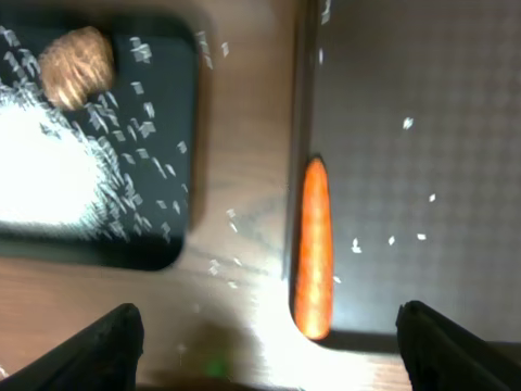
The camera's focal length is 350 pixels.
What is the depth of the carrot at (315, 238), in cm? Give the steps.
True span ≈ 13.7 cm
Edges: (312, 339), (319, 159)
Span in the image = √((319 − 312)² + (339 − 159)²) = 180 px
Distance = focal length × true span ÷ span in the image = 350 × 13.7 ÷ 180 = 26.6 cm
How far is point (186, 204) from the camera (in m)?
0.29
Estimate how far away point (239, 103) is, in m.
0.28
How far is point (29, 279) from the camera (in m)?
0.31
